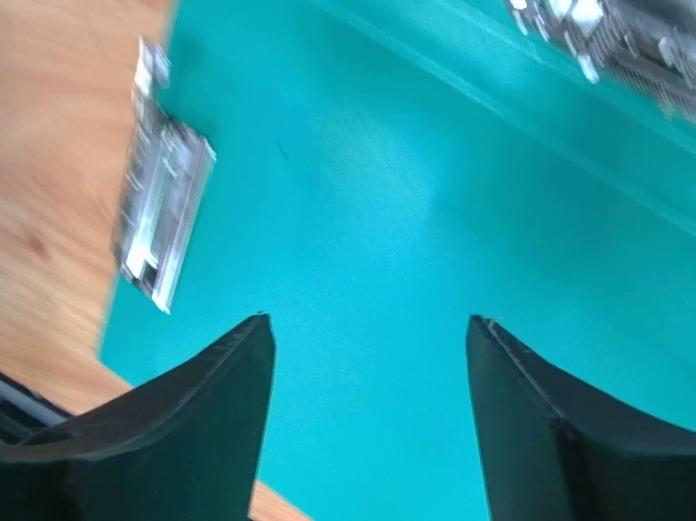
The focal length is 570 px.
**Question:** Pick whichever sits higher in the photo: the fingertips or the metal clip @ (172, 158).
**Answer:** In the photo, the metal clip @ (172, 158) appears higher than the fingertips.

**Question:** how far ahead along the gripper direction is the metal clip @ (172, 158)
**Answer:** I'd say 110 mm.

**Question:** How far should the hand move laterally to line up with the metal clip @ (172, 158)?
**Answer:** 86 mm left or so.

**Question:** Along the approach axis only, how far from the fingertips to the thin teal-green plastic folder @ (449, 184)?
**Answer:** 69 mm along the approach axis.

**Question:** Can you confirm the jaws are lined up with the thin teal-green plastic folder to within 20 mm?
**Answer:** no

